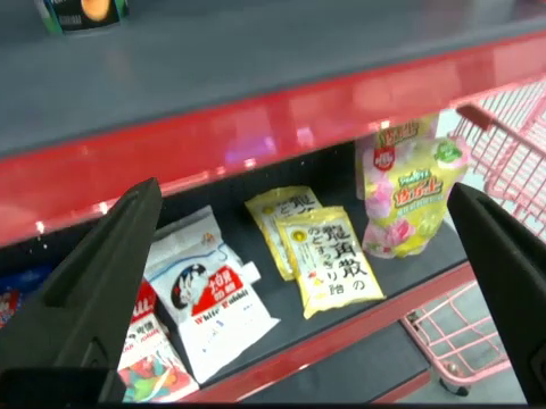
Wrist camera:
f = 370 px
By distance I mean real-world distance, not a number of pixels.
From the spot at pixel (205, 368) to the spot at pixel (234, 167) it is 0.377 m.
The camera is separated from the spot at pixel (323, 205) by 0.720 m.
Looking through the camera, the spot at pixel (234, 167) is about 0.232 m away.
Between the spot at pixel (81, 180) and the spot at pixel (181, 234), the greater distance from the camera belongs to the spot at pixel (181, 234).
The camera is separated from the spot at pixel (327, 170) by 0.761 m.
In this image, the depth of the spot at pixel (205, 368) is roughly 0.508 m.
